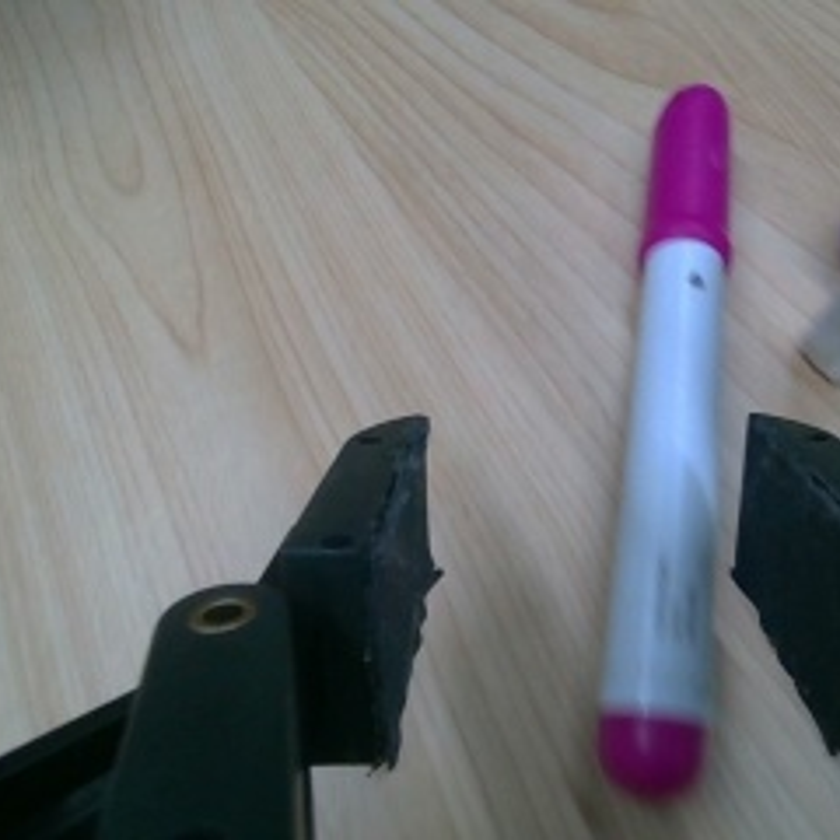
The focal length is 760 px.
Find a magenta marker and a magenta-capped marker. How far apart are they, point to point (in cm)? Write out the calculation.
Magenta marker: at (656, 684), depth ≈ 10.5 cm
Magenta-capped marker: at (691, 134), depth ≈ 15.5 cm
Offset across the image ≈ 9.6 cm
Depth offset = 15.5 - 10.5 = 5.0 cm
Straight-line distance = √(offset across the image² + depth offset²) = √(9.6² + 5.0²) = 10.8 cm
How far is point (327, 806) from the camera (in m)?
0.106
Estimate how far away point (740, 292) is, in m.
0.150
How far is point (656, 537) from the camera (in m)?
0.115
